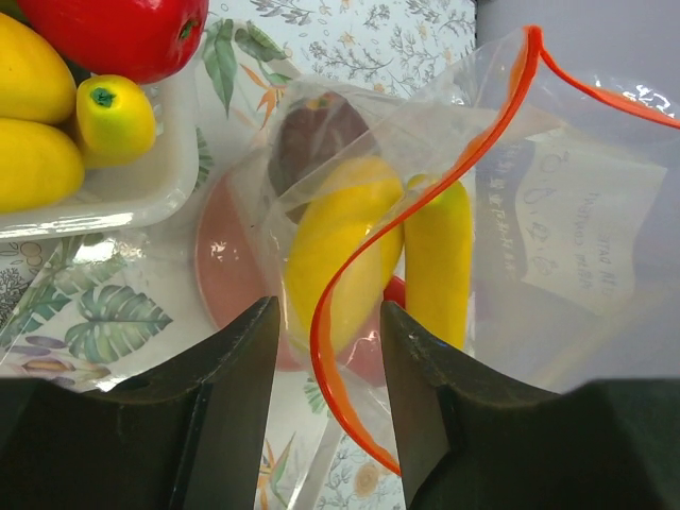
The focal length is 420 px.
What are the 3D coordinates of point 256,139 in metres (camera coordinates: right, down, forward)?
(-0.068, -0.107, 0.374)

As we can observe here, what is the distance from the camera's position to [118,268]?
0.981ft

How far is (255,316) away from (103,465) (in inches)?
3.13

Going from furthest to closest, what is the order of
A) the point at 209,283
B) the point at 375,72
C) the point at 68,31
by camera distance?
the point at 375,72, the point at 209,283, the point at 68,31

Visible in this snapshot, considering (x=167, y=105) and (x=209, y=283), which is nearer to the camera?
(x=167, y=105)

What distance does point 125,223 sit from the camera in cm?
21.3

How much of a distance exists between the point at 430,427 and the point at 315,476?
0.395m

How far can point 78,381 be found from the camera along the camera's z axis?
28.3cm

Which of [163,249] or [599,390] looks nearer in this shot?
[599,390]

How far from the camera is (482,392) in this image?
7.0cm

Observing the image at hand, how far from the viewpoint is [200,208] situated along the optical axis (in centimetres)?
33.7

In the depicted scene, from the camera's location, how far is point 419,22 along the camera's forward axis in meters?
0.536

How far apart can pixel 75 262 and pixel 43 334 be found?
5.0 cm

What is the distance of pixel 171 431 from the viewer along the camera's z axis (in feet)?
0.173

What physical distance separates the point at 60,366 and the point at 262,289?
158 millimetres

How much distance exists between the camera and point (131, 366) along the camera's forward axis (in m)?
0.304

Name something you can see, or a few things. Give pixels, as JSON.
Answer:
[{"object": "zipper", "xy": [321, 338]}]

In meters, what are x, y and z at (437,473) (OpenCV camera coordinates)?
(0.018, 0.036, 0.070)
